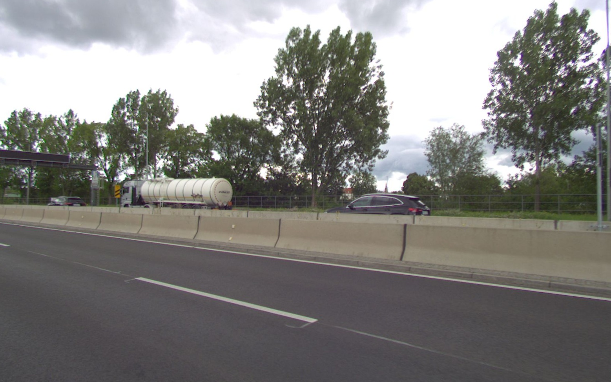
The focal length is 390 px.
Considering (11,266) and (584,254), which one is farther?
(11,266)

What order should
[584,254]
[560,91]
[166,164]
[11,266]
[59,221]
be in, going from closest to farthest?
[584,254] < [11,266] < [59,221] < [560,91] < [166,164]

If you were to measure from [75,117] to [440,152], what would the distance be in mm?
67264

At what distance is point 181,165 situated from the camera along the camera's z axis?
170ft

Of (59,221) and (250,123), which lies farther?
(250,123)

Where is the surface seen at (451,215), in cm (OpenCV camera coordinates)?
(484, 80, 1322)

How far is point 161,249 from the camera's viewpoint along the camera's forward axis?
10.4 m

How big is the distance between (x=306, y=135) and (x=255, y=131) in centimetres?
1090

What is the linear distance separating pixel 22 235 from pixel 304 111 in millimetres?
24425

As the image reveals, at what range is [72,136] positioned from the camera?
2840 inches

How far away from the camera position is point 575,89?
86.0 ft

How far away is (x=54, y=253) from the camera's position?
10040 mm

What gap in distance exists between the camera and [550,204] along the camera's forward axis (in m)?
29.4

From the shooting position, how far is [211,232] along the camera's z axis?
11901 millimetres

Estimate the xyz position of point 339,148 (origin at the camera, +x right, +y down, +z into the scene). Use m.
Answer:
(3.15, -3.94, 37.02)

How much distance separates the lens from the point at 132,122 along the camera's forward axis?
191 ft

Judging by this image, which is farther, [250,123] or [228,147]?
[250,123]

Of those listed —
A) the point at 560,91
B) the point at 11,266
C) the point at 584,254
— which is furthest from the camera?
the point at 560,91

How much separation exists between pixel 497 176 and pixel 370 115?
11.9 m

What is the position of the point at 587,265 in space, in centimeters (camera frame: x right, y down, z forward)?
(436, 112, 621)

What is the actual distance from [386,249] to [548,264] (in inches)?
113

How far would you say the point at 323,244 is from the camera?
929cm

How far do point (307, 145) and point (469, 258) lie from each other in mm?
34407
